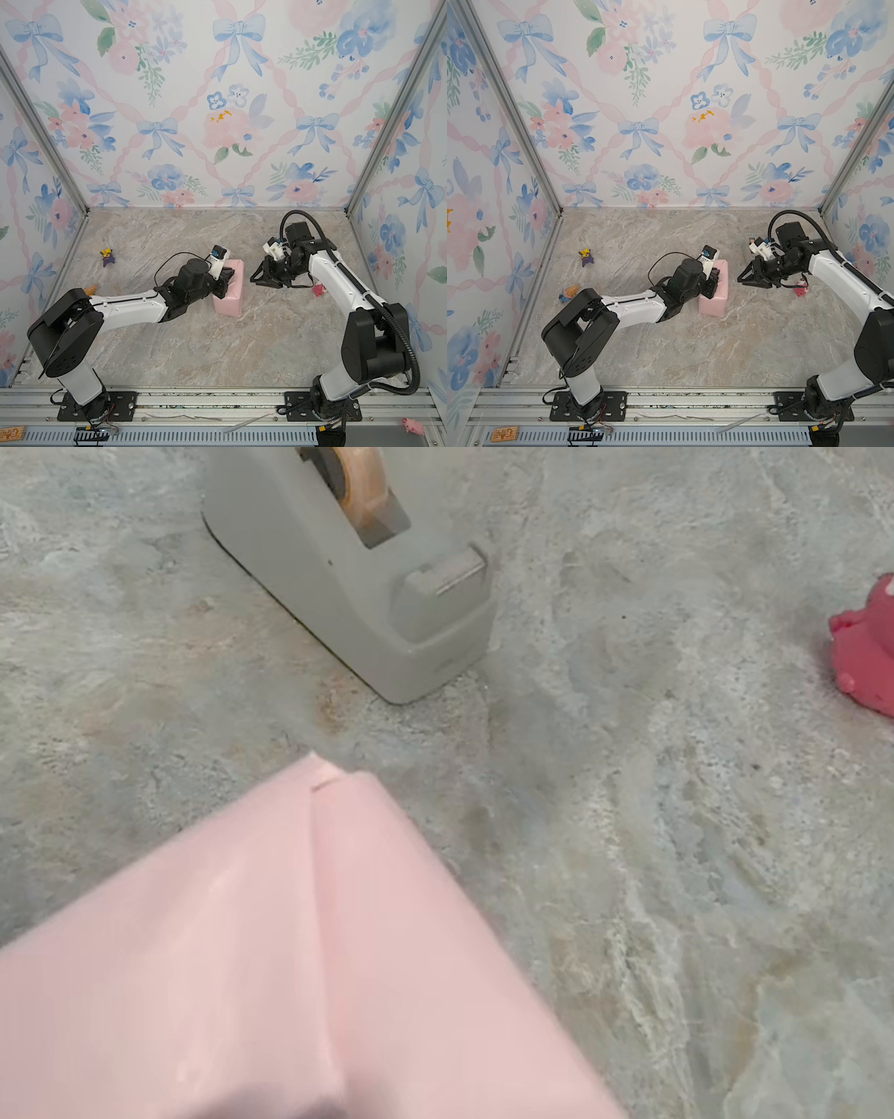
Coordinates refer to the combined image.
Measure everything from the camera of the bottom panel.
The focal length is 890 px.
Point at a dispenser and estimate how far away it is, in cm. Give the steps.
Position in the image: (342, 556)
Edges: (279, 602), (394, 487)
Apparent size = √((394 - 279)² + (602 - 487)²) = 163 px
Real size ≈ 5.6 cm
Distance = focal length · real size / apparent size = 890 · 5.6 / 163 = 30.6 cm
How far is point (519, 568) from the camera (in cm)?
35.9
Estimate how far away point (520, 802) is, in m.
0.288
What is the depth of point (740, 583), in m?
0.376
